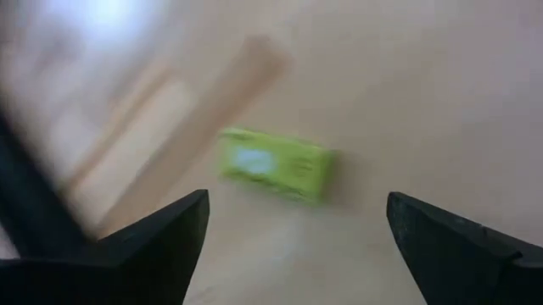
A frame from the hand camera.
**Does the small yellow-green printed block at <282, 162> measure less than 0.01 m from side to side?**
No

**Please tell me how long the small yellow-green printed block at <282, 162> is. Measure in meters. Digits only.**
0.061

